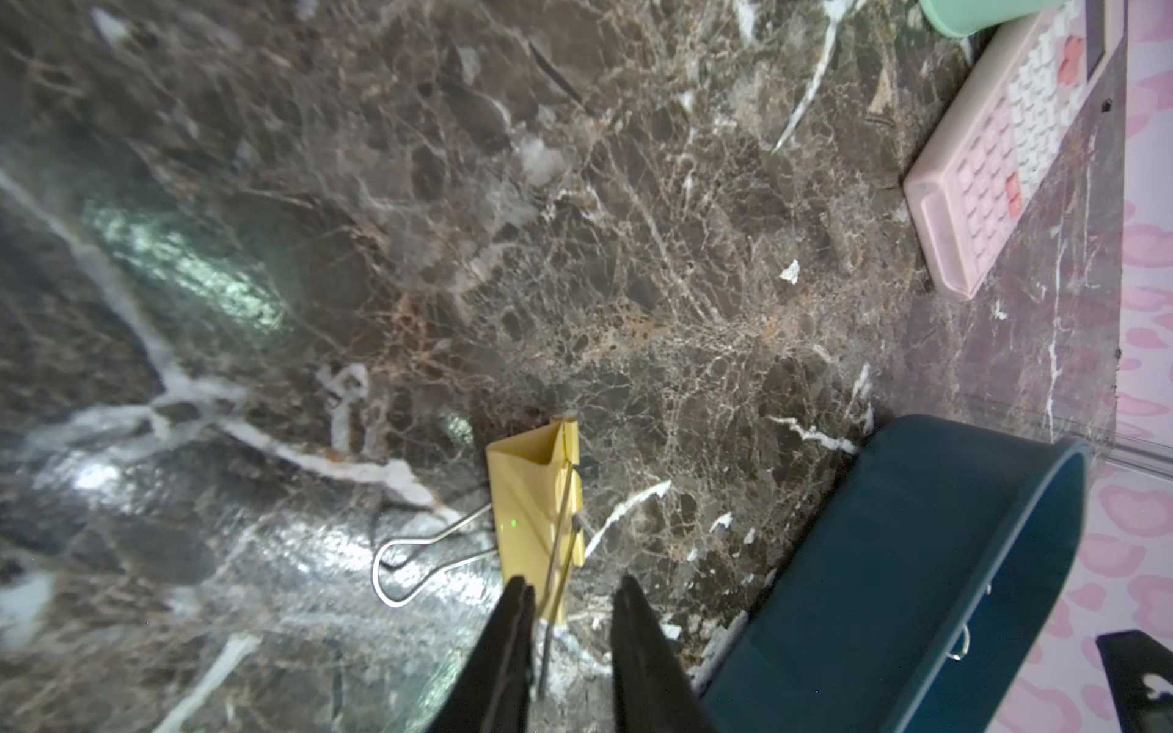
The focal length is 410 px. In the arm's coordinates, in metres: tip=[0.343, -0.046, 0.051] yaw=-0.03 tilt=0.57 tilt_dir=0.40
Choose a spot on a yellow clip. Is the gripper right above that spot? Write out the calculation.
Yellow clip: at (531, 459)
Spot straight below the gripper: (545, 559)
Offset right in the image: about 0.000 m
Offset up in the image: about 0.024 m
Image right, in the arm's axes = (cos(yaw), sin(yaw)) = (cos(-0.03), sin(-0.03)) = (1.000, -0.030)
Image up, in the arm's axes = (-sin(yaw), cos(yaw)) = (0.030, 1.000)
Move = offset right * image right + offset up * image up = 0.000 * (1.000, -0.030) + 0.024 * (0.030, 1.000) = (0.001, 0.024) m
Target = tip + move = (0.343, -0.046) + (0.001, 0.024) = (0.344, -0.022) m
Distance to move = sqrt(0.001^2 + 0.024^2) = 0.024 m
Lined up (within 0.02 m)? 0.024 >= 0.02, so no
